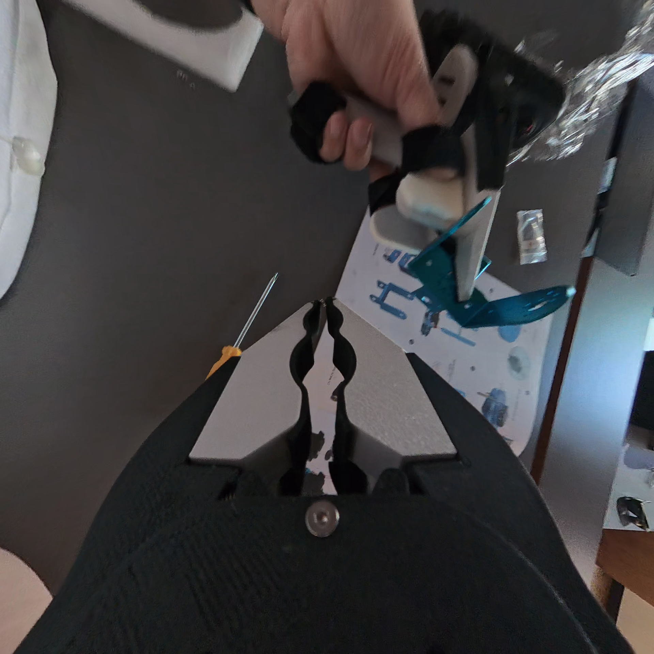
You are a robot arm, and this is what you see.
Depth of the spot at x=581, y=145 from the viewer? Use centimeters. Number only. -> 34.9
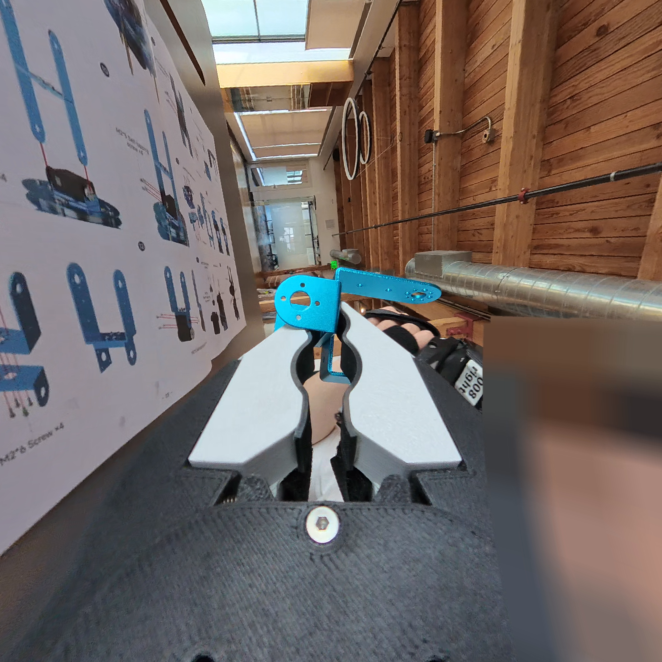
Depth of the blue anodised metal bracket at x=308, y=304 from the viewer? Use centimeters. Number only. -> 12.8
